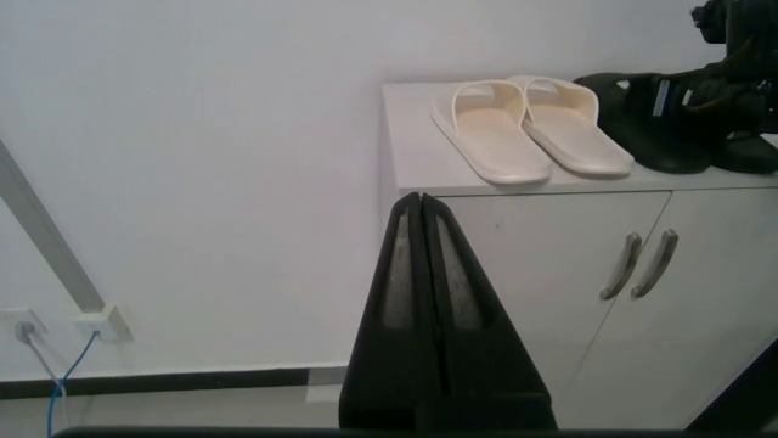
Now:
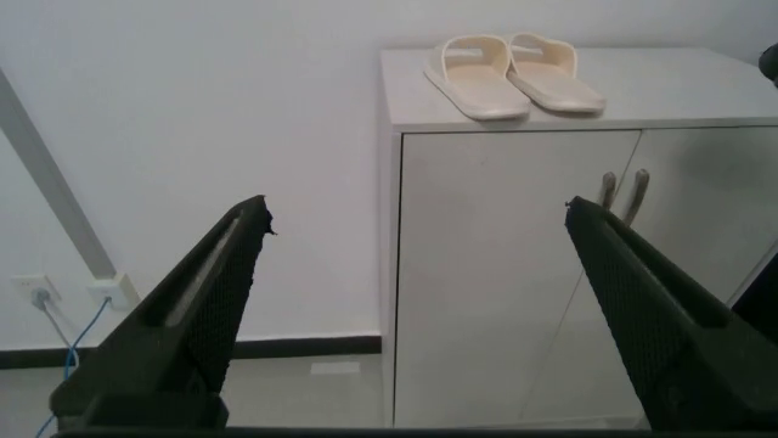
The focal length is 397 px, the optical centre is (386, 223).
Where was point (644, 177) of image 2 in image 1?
[673, 237]
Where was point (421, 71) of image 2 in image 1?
[428, 112]
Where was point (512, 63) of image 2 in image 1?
[528, 112]
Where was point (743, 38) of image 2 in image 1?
hidden
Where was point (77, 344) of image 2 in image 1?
[68, 376]
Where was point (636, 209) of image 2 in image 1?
[664, 267]
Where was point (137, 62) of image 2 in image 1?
[123, 95]
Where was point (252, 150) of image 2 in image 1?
[246, 184]
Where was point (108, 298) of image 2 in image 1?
[96, 332]
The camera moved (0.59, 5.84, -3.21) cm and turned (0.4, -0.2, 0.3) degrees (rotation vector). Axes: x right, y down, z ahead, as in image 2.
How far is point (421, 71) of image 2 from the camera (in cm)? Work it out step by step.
Same point in image 1: (428, 112)
Lens distortion: small
Without the rotation = (428, 112) rotated by (-0.4, 0.2, -0.3) degrees = (429, 115)
Parallax in y = 115 - 71 = 44 px
Pixels from centre = 115 - 223 = -108 px
Depth = (focal length * move down - pixels from centre * move ahead) / parallax = (397 * 5.84 - (-108) * (-3.21)) / 44 = (2318.48 - 346.68) / 44 = 1971.8 / 44 = 44.8 cm
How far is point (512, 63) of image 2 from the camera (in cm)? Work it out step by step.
Same point in image 1: (528, 112)
Lens distortion: small
Without the rotation = (528, 112) rotated by (-0.4, 0.2, -0.3) degrees = (529, 114)
Parallax in y = 114 - 63 = 51 px
Pixels from centre = 114 - 223 = -109 px
Depth = (focal length * move down - pixels from centre * move ahead) / parallax = (397 * 5.84 - (-109) * (-3.21)) / 51 = (2318.48 - 349.89) / 51 = 1968.59 / 51 = 38.6 cm
